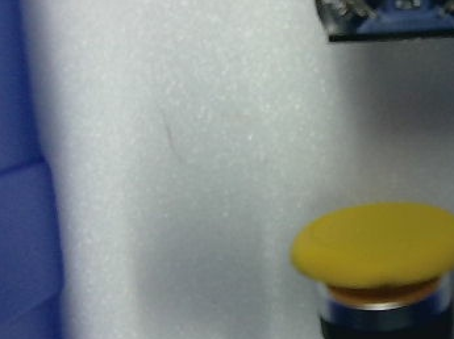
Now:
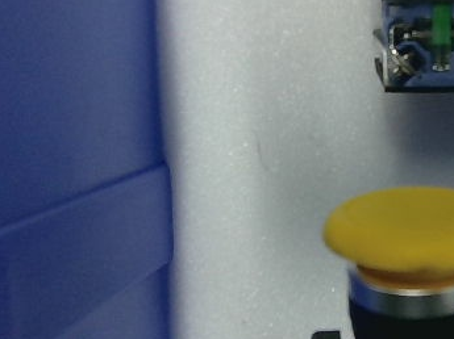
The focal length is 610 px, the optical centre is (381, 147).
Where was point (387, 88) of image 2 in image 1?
[332, 37]
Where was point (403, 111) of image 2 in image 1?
[361, 72]
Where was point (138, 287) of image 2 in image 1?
[4, 334]
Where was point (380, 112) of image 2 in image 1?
[332, 75]
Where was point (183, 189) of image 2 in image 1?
[71, 195]
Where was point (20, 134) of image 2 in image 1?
out of view
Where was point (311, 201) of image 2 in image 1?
[246, 201]
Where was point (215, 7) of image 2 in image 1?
out of view
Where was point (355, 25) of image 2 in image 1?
out of view
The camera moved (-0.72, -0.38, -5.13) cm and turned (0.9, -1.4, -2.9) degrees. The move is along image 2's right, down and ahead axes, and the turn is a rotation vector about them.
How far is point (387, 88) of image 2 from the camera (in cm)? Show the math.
Same point in image 1: (332, 37)
Lens distortion: small
Without the rotation = (332, 37) rotated by (-0.9, 1.4, 2.9) degrees = (352, 45)
Parallax in y = 45 - 88 = -43 px
Pixels from centre = 45 - 147 = -102 px
Depth = (focal length * move down - pixels from centre * move ahead) / parallax = (610 * (-0.38) - (-102) * (-5.13)) / (-43) = (-231.8 - 523.26) / (-43) = -755.06 / (-43) = 17.6 cm
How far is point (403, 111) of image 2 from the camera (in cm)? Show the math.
Same point in image 1: (361, 72)
Lens distortion: small
Without the rotation = (361, 72) rotated by (-0.9, 1.4, 2.9) degrees = (379, 81)
Parallax in y = 81 - 111 = -30 px
Pixels from centre = 81 - 147 = -66 px
Depth = (focal length * move down - pixels from centre * move ahead) / parallax = (610 * (-0.38) - (-66) * (-5.13)) / (-30) = (-231.8 - 338.58) / (-30) = -570.38 / (-30) = 19.0 cm
